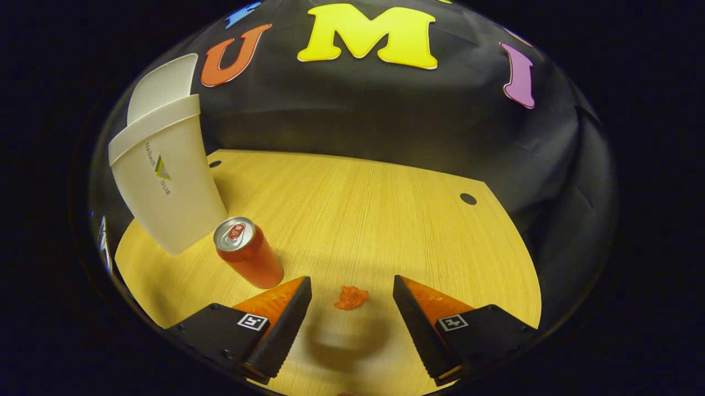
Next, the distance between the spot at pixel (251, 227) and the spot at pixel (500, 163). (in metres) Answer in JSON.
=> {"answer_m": 0.685}
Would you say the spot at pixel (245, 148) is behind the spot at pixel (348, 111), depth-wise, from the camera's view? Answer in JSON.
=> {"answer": true}
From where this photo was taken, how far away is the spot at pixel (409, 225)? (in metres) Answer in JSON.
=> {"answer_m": 0.336}
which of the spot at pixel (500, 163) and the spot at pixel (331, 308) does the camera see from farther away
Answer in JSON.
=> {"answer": "spot at pixel (500, 163)"}
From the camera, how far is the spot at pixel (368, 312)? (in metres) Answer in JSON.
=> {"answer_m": 0.192}
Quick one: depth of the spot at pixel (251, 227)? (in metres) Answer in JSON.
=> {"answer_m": 0.164}
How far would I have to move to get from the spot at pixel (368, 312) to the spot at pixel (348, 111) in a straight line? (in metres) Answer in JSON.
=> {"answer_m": 0.506}
